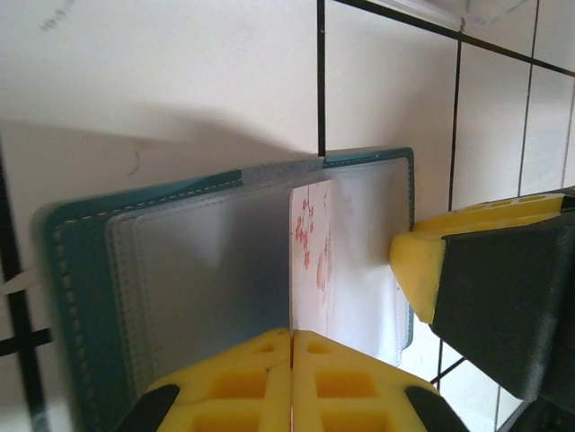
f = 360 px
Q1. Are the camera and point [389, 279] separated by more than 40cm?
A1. no

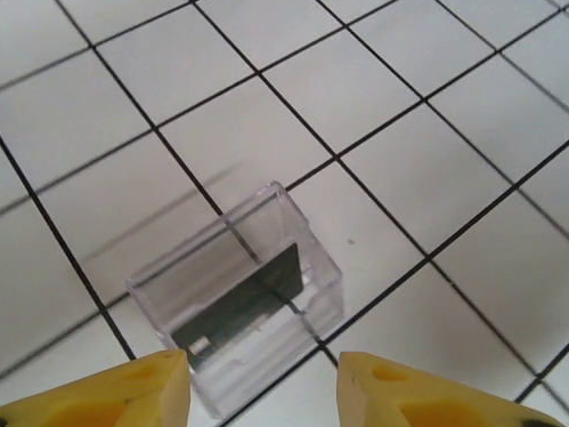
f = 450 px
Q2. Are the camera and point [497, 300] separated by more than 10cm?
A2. yes

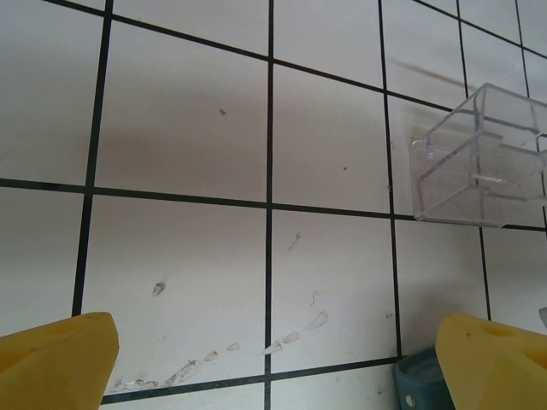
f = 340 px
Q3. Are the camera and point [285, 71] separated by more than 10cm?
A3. yes

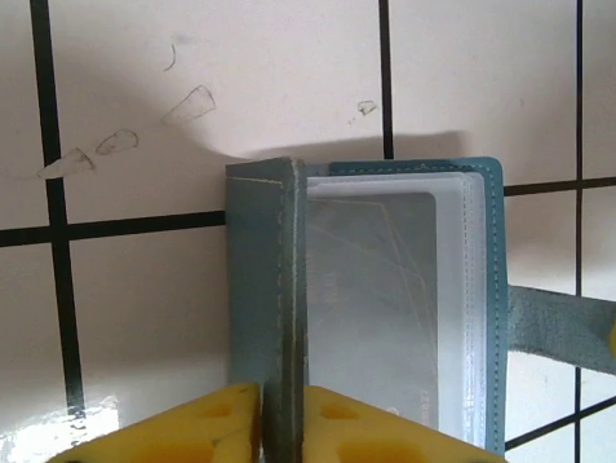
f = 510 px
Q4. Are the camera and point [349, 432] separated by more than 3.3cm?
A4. yes

